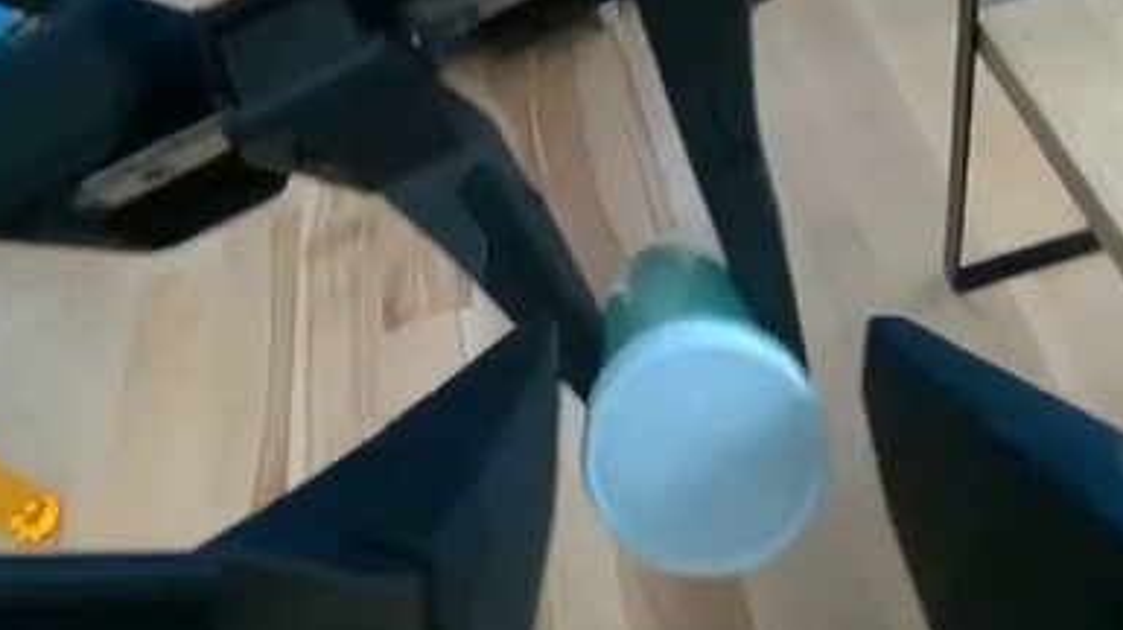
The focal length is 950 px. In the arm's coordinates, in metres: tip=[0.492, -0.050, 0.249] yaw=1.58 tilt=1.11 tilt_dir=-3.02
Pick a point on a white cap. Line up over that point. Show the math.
White cap: at (701, 441)
Where the gripper would land: (729, 353)
Offset right in the picture ≈ -0.004 m
Offset up in the picture ≈ -0.010 m
Picture right, in the arm's axes = (cos(yaw), sin(yaw)) = (cos(1.58), sin(1.58)) = (-0.009, 1.000)
Picture up, in the arm's axes = (-sin(yaw), cos(yaw)) = (-1.000, -0.009)
Move = offset right × picture right + offset up × picture up = -0.004 × (-0.009, 1.000) + (-0.010) × (-1.000, -0.009) = (0.010, -0.004) m
Target = tip + move = (0.492, -0.050) + (0.010, -0.004) = (0.502, -0.054) m
Distance to move = √(0.010² + (-0.004)²) = 0.011 m
Lined up already (within 0.02 m)? 0.011 < 0.02, so yes
